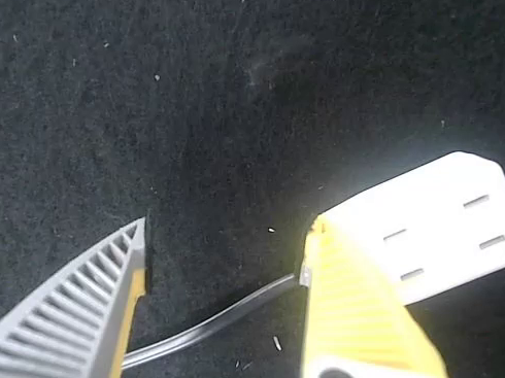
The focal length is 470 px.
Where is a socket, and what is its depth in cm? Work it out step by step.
Pixel: (442, 219)
Opposite edges: (406, 173), (452, 288)
Span in the image = √((452 − 406)² + (288 − 173)²) = 124 px
Physical span ≈ 3.2 cm
Distance from the camera = focal length × physical span / span in the image = 470 × 3.2 / 124 = 12.1 cm
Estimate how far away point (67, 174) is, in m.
0.14
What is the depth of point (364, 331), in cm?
8.6
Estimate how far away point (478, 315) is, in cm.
14.7
